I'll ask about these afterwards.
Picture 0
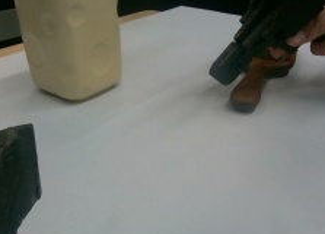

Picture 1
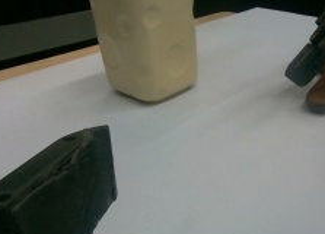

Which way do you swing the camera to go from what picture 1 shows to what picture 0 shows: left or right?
right

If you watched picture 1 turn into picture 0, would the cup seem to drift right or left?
left

